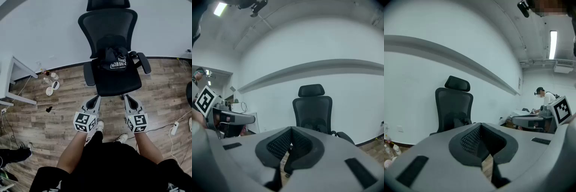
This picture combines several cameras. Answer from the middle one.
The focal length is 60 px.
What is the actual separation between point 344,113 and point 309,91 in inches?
23.13

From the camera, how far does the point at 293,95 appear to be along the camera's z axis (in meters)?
0.86

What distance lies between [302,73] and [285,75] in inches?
11.02

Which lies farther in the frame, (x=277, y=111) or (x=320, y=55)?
(x=277, y=111)

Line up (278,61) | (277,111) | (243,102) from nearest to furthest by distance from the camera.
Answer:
(278,61), (277,111), (243,102)

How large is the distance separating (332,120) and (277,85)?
102.7 cm

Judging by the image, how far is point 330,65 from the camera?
633 millimetres

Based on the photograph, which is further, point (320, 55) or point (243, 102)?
point (243, 102)

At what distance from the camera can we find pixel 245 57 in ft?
4.41

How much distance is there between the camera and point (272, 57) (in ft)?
2.83

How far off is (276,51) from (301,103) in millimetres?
957

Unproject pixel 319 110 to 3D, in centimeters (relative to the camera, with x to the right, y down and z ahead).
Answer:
(37.9, 18.2, 61.7)

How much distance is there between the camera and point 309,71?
0.77m

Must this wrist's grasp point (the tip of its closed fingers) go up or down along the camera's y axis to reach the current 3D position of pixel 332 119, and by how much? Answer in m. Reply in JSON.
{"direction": "down", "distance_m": 0.263}

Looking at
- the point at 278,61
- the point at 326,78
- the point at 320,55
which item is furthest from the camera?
the point at 278,61

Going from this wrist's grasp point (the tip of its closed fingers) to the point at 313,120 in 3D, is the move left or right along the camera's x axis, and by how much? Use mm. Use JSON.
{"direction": "right", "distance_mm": 298}

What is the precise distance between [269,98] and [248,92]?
2.796ft

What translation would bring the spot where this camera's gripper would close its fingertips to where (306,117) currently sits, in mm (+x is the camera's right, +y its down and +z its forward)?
(219, 210, 546)

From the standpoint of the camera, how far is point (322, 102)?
62.5cm

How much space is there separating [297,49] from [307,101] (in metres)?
0.77

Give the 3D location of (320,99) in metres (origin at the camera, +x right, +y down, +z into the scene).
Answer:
(0.410, 0.049, 0.641)

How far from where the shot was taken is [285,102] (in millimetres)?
917

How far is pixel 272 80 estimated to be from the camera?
1.05 m

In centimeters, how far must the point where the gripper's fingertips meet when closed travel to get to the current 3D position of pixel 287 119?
84.8

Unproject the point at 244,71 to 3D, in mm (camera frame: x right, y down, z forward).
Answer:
(-1157, -635, 1262)

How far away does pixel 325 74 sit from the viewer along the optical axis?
675mm

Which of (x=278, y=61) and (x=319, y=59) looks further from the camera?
(x=278, y=61)
